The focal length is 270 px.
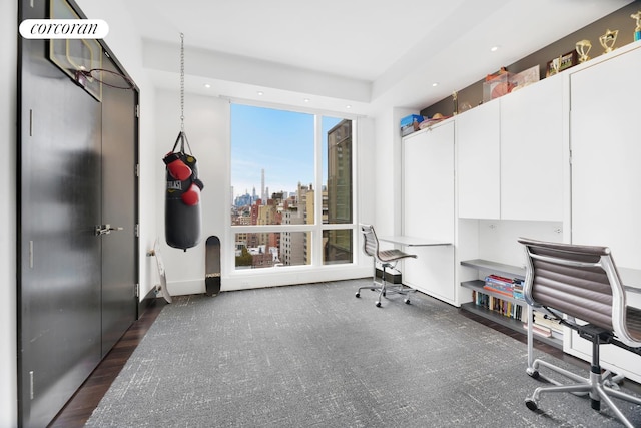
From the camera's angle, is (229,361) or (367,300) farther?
(367,300)

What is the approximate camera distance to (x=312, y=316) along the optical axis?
10.3ft

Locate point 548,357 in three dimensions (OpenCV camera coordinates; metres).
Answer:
(1.89, 1.19, 2.28)

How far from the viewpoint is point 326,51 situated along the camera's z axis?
3.45 meters

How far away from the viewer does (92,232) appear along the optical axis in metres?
2.03

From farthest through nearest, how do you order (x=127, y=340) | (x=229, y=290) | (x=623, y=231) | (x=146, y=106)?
(x=229, y=290) → (x=146, y=106) → (x=127, y=340) → (x=623, y=231)

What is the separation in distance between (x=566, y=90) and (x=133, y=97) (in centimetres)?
411

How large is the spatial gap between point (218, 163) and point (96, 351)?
2638 mm

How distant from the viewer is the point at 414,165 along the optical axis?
416cm

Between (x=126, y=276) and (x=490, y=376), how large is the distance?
3.29 metres

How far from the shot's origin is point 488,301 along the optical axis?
10.8 ft

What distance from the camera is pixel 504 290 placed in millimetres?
3053

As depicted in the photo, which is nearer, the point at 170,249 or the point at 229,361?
the point at 229,361

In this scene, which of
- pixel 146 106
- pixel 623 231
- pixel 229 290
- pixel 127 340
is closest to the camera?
pixel 623 231

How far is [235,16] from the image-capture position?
2.81 metres

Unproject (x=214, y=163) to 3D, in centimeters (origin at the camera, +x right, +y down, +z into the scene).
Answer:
(-154, -73, 400)

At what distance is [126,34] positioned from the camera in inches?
107

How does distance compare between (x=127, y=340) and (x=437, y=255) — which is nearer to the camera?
(x=127, y=340)

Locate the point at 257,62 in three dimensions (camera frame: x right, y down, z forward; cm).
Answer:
(-83, -200, 364)

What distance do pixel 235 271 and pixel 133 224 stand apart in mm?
1678

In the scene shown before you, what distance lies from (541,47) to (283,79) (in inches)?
116

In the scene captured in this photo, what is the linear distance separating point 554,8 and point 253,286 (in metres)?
4.51

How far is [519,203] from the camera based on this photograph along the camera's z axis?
8.94 feet
